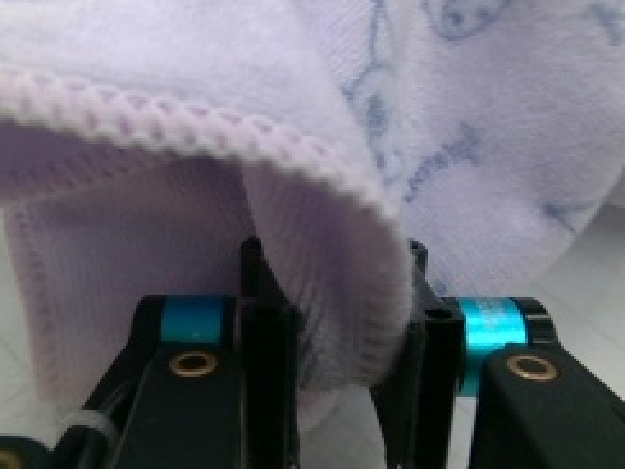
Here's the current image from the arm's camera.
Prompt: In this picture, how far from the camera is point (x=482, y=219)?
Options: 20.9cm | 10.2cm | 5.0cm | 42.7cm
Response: 10.2cm

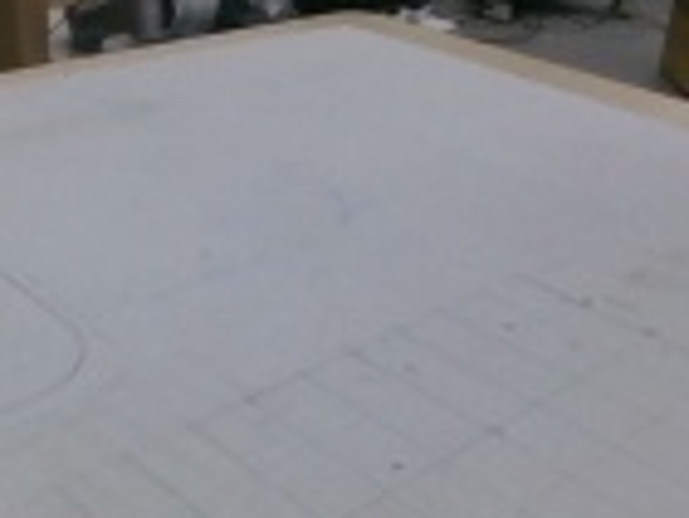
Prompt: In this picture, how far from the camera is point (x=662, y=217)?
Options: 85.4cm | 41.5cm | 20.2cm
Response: 41.5cm

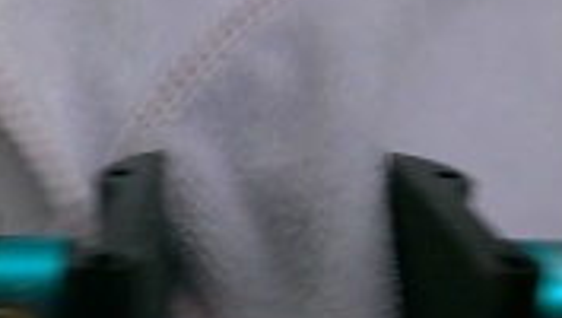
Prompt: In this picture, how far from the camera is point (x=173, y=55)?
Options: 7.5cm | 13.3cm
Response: 13.3cm

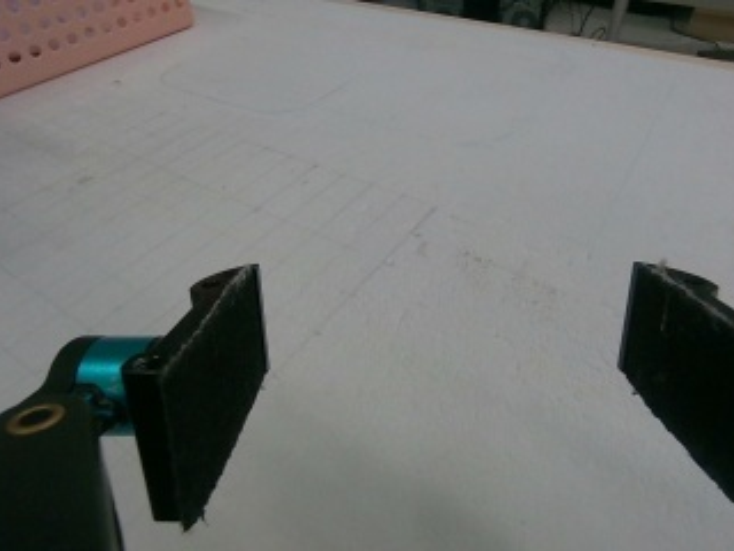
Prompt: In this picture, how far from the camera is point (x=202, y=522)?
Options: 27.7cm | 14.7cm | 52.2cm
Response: 14.7cm

